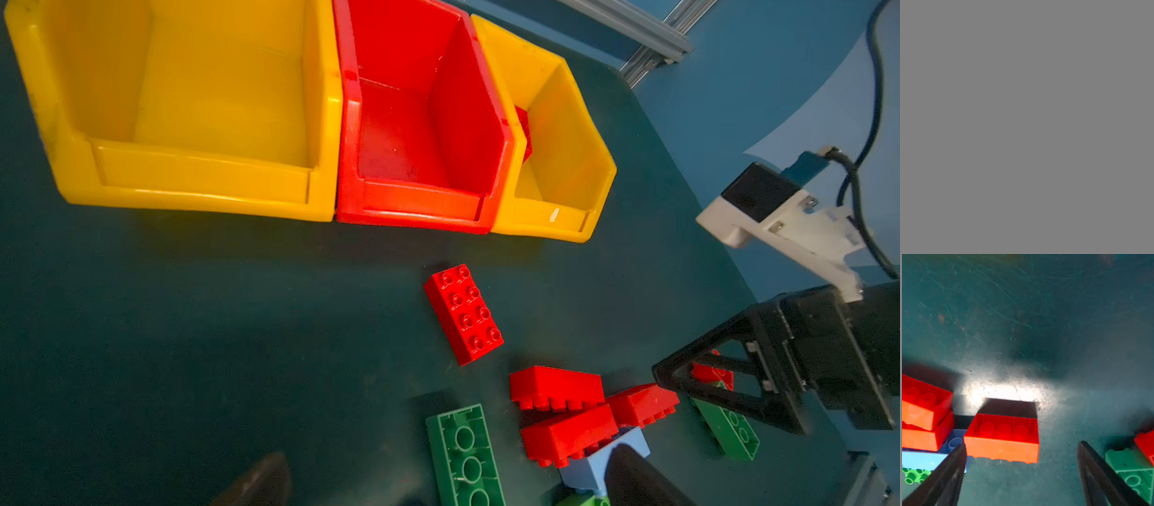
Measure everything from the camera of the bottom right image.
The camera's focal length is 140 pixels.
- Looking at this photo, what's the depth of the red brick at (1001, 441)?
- 114 millimetres
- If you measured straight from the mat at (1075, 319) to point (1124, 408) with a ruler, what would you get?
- 92 millimetres
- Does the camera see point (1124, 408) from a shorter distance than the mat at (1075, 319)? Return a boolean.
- false
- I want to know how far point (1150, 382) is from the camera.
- 134 millimetres
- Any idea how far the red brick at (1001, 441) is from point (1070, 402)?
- 71 millimetres
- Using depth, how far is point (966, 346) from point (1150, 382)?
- 164 millimetres
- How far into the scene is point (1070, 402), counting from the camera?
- 141 millimetres
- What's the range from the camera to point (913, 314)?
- 111 millimetres
